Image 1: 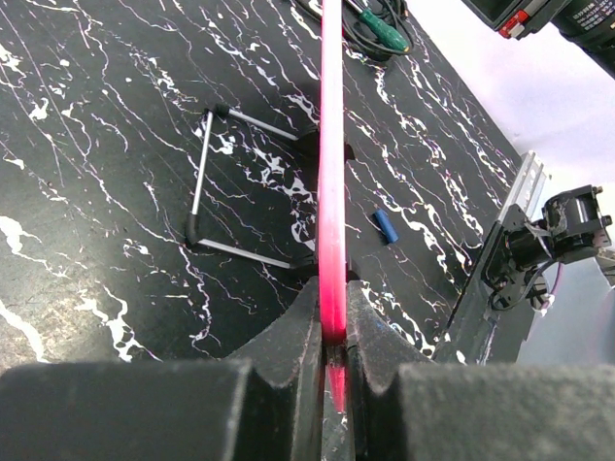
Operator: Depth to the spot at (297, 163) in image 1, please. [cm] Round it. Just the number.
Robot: 46
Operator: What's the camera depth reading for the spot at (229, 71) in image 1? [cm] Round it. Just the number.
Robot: 46
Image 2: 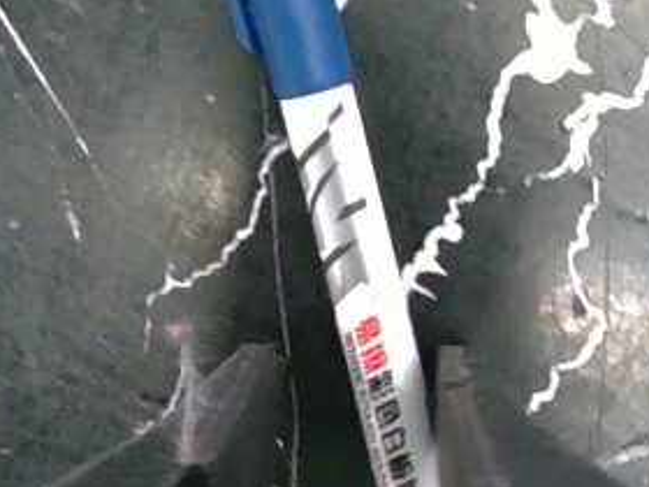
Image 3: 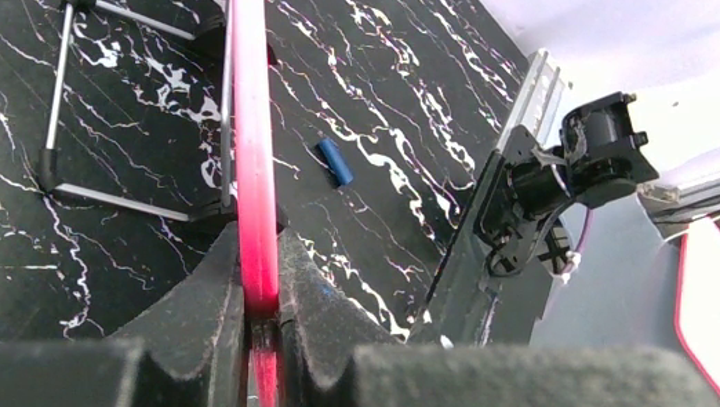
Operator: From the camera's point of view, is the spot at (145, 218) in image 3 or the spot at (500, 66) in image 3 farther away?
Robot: spot at (500, 66) in image 3
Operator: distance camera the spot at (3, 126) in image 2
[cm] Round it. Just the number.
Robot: 15
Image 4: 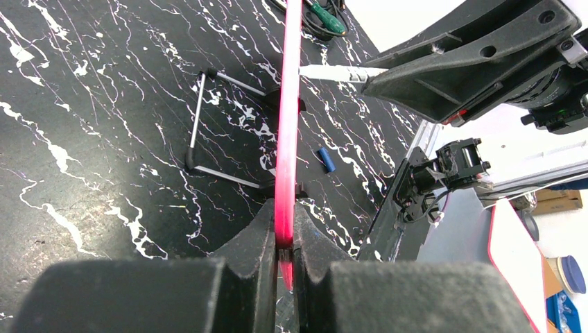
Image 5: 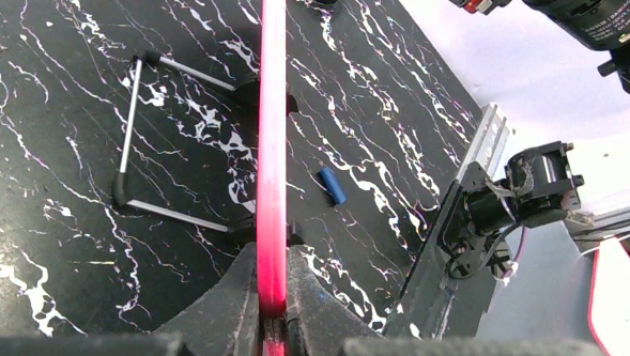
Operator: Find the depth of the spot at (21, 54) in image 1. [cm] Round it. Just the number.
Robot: 35
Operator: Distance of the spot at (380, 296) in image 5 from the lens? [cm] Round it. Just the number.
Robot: 49
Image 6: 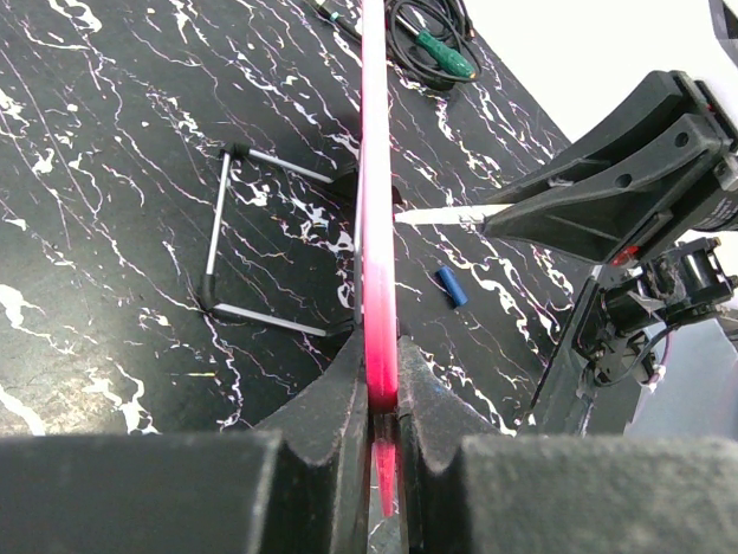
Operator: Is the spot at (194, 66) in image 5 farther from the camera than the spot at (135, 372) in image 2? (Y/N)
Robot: Y
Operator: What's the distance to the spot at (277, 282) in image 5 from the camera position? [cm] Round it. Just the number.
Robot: 10
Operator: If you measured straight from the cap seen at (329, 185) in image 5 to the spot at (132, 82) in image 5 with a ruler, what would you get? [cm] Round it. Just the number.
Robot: 22
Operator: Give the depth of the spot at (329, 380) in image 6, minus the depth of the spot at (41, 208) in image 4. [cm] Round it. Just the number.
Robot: -16
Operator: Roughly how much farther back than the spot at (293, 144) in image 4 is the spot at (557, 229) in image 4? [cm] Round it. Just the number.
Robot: 231
